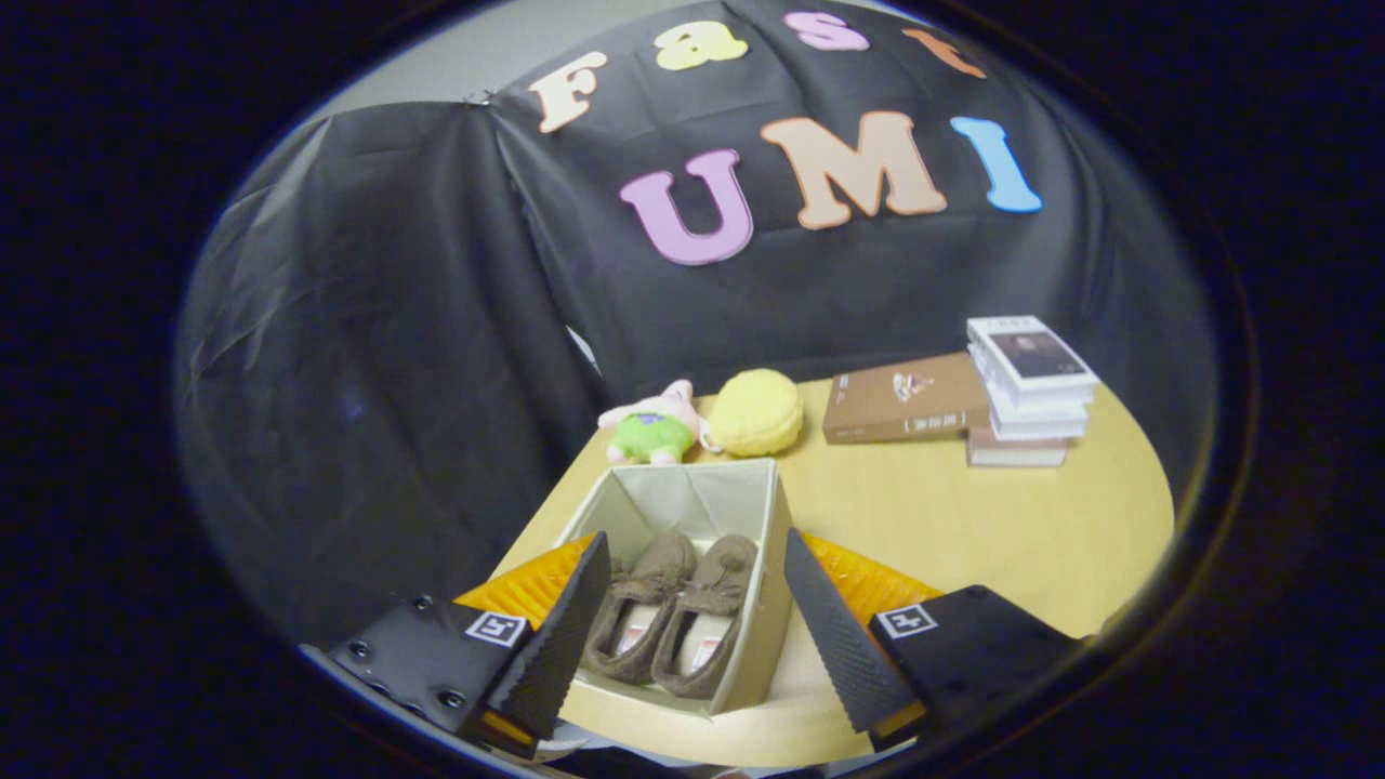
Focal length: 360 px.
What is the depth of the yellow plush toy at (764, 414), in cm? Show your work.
Real size: about 14.7 cm
Endpoints: (714, 407), (801, 419)
Size in the image = sqrt((801 - 714)^2 + (419 - 407)^2) = 88 px
Distance = focal length * real size / size in the image = 360 * 14.7 / 88 = 60.1 cm
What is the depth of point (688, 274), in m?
0.87
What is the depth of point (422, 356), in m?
0.56
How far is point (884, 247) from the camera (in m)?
0.66
